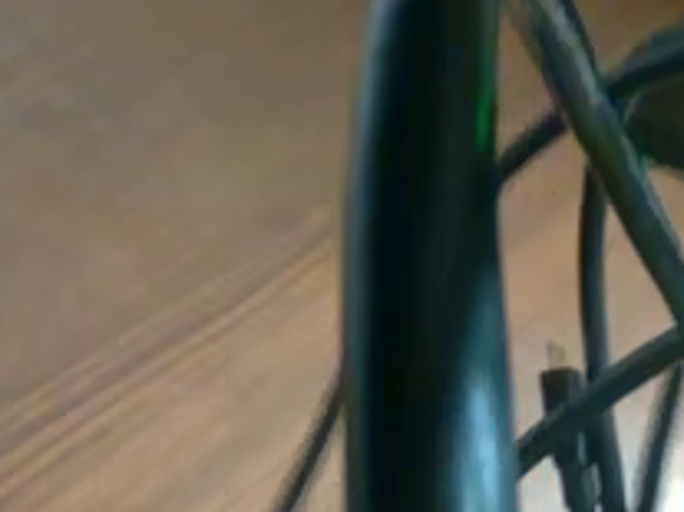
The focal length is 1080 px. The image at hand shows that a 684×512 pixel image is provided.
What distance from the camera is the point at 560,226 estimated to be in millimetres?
679

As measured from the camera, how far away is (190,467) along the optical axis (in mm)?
546

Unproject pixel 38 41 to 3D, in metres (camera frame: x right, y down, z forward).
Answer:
(-0.164, -0.117, 0.657)

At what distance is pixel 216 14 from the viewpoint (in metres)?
0.699

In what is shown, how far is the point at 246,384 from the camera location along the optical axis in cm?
57.6

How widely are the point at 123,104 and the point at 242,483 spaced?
0.767ft

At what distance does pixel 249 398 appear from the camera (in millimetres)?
572

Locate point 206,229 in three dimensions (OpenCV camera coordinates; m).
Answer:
(-0.071, -0.013, 0.619)

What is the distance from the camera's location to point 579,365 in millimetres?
630

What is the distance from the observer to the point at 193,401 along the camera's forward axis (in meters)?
0.565

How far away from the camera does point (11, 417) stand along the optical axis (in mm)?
540

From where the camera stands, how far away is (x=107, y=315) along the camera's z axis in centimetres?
57.9

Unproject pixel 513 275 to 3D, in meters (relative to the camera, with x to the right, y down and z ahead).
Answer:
(0.106, 0.012, 0.650)
